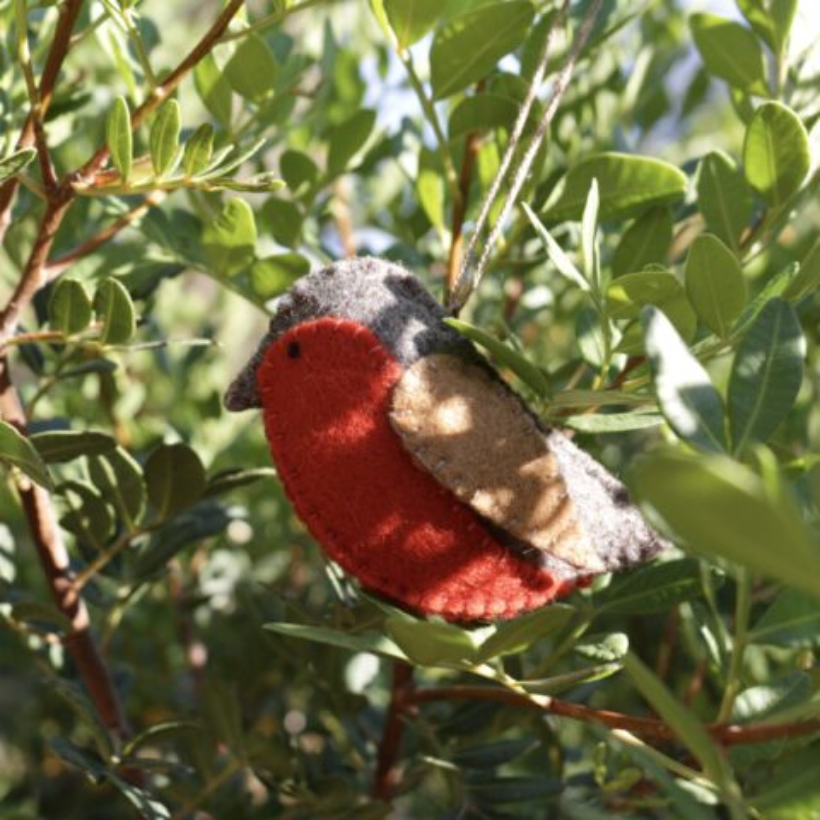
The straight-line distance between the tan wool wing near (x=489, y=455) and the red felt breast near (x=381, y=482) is 24 millimetres.
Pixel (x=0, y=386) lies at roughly 427 millimetres from the camera.
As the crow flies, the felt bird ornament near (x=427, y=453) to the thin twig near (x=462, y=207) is 98 millimetres.
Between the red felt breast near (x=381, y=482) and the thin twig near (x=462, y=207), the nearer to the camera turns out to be the red felt breast.
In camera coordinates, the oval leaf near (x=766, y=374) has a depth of 333 millimetres.
